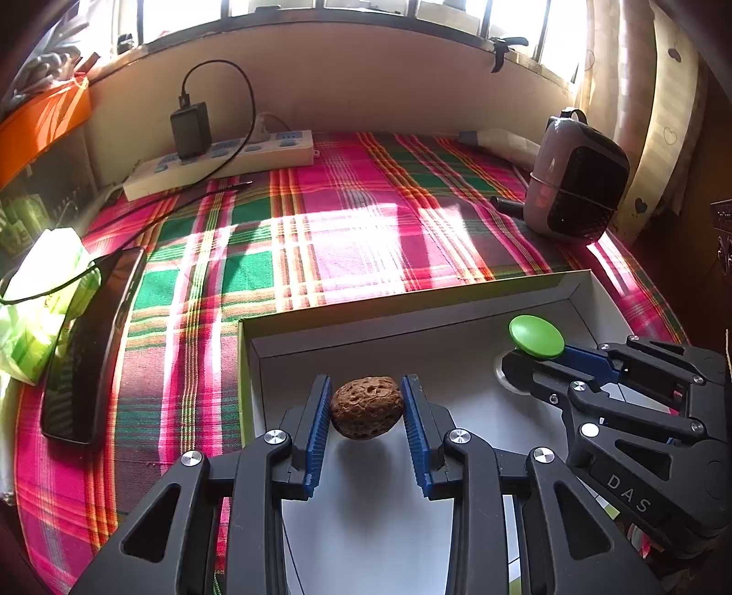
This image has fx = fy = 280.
<question>In this picture, how far from the camera is point (x=444, y=436)? Give it in millimetres.</question>
<answer>80 mm</answer>
<question>Judge whether point (x=308, y=412) lies more than 44 mm away from the camera. (yes/no)</question>
<answer>yes</answer>
<question>distance from camera to point (x=315, y=341)? Give it in millimetres.</question>
<answer>142 mm</answer>
<question>What's the range from the camera to point (x=266, y=338)? Give it in millimetres.</question>
<answer>130 mm</answer>
<question>camera to point (x=559, y=250) distance pls
Give it in millimetres.</question>
<answer>241 mm</answer>
<question>Depth reading at point (x=391, y=256)? Give it in millimetres.</question>
<answer>202 mm</answer>
